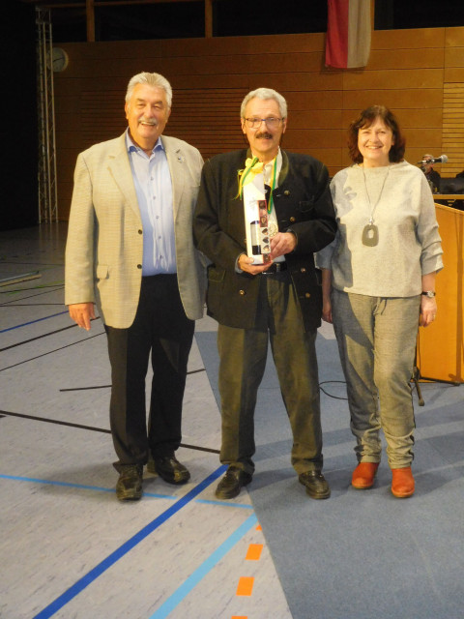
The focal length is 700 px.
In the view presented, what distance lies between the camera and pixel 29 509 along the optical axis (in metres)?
2.60

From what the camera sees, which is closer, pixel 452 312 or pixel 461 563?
pixel 461 563

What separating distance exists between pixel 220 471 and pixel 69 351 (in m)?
2.27

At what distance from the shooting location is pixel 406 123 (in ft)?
41.7

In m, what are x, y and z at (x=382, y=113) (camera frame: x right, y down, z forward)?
(0.55, -0.72, 2.59)

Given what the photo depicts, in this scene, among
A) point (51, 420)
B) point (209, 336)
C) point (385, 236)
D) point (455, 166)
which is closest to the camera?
point (385, 236)

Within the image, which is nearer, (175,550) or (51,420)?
(175,550)

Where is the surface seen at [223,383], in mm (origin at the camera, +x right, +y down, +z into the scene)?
(-32, 287, 2729)

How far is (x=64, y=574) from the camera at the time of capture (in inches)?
84.6

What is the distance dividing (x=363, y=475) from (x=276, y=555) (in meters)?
0.64

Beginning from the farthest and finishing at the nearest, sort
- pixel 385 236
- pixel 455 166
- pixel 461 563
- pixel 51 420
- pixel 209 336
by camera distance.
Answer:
pixel 455 166 > pixel 209 336 > pixel 51 420 > pixel 385 236 > pixel 461 563

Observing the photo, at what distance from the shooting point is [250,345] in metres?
2.64

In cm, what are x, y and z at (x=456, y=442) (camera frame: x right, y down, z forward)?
(104, 62, 326)

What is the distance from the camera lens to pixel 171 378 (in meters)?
2.80

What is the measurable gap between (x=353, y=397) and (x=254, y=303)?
1.96 ft

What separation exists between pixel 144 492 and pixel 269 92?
1579 mm

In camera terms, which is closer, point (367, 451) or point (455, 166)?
point (367, 451)

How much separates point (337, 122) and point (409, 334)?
36.3ft

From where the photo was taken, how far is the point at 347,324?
2.73 m

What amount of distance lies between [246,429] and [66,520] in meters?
0.75

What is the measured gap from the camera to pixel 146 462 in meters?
2.85

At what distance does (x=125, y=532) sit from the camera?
2418mm

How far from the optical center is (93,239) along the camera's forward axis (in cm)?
266
